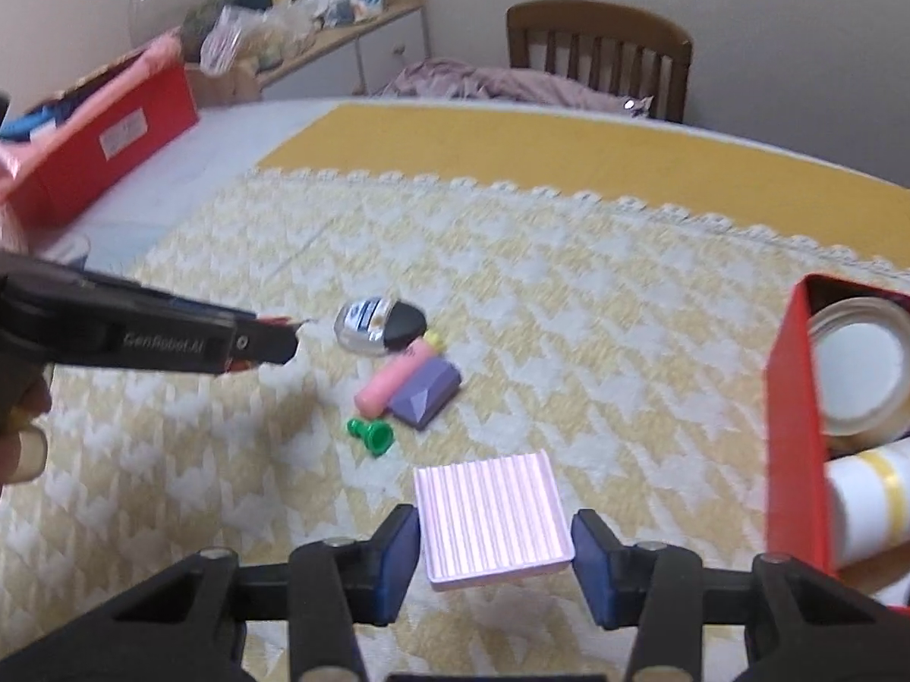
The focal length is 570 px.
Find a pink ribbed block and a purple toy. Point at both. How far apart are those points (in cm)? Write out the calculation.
Pink ribbed block: at (491, 515), depth ≈ 14.7 cm
Purple toy: at (432, 385), depth ≈ 28.5 cm
Offset across the image ≈ 4.7 cm
Depth offset = 28.5 − 14.7 = 13.8 cm
Straight-line distance = √(offset across the image² + depth offset²) = √(4.7² + 13.8²) = 14.6 cm
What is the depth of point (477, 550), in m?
0.140
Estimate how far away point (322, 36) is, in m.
0.873
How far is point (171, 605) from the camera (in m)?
0.074
